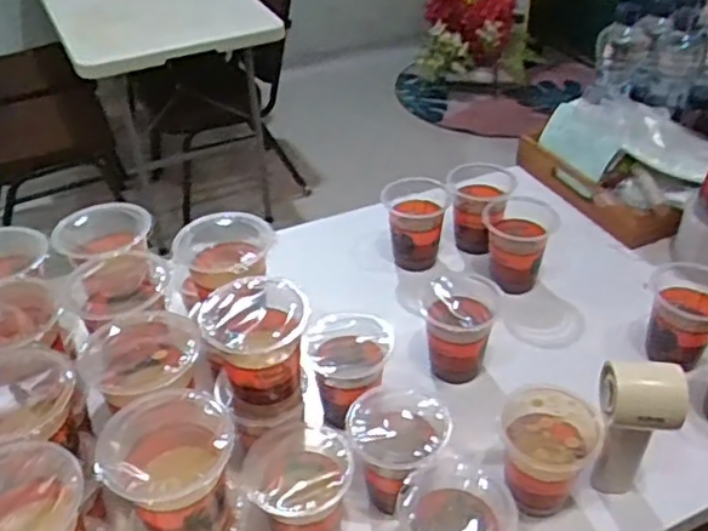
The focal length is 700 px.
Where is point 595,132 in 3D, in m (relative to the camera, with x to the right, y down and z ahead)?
(0.344, -0.189, 0.992)

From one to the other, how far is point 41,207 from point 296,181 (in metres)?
0.831

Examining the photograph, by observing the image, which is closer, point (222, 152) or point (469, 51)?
point (222, 152)

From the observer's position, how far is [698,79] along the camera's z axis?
1009mm

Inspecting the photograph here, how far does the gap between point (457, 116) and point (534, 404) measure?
2.285 metres

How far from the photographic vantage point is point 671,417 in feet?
1.902

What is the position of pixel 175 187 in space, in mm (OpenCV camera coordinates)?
(-611, -267, 2423)

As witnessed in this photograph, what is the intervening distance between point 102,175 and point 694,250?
1848 millimetres

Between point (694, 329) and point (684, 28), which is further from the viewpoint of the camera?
point (684, 28)

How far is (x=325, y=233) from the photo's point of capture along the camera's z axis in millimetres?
1012

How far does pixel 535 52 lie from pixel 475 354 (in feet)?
7.452

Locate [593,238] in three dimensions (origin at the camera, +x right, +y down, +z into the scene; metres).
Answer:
(0.330, -0.038, 0.962)

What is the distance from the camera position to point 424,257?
0.908m

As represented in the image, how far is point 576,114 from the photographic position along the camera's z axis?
1.006 metres

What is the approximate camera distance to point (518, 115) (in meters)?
2.752

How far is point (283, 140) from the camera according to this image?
2731 millimetres

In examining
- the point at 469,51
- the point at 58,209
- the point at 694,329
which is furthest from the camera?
the point at 469,51

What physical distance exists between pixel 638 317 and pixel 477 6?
83.20 inches

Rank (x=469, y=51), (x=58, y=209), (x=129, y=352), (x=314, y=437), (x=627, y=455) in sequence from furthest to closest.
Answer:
(x=469, y=51), (x=58, y=209), (x=314, y=437), (x=627, y=455), (x=129, y=352)

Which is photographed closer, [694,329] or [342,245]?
[694,329]

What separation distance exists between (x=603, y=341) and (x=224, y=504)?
482 mm

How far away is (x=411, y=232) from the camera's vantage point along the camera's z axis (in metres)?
0.874

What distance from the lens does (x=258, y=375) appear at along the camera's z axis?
586 millimetres
